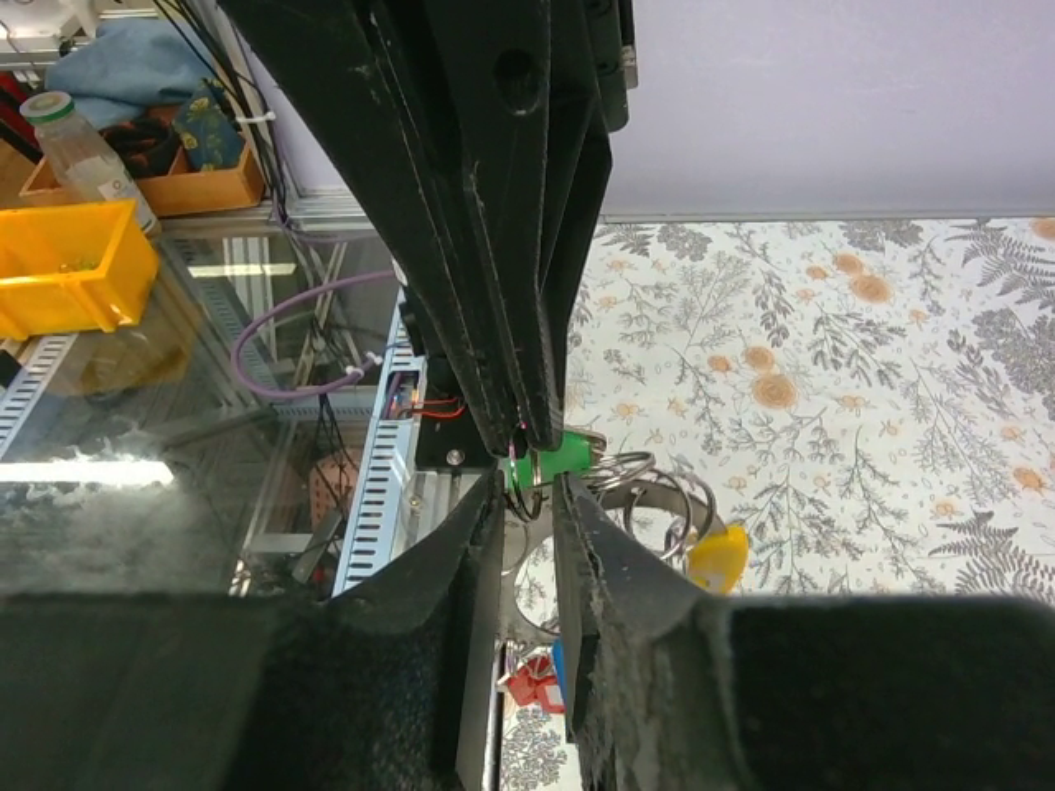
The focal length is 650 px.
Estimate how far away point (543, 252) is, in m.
0.138
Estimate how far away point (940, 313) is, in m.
0.633
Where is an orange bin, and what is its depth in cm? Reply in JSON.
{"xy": [63, 287], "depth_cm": 61.0}
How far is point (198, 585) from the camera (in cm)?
50.1
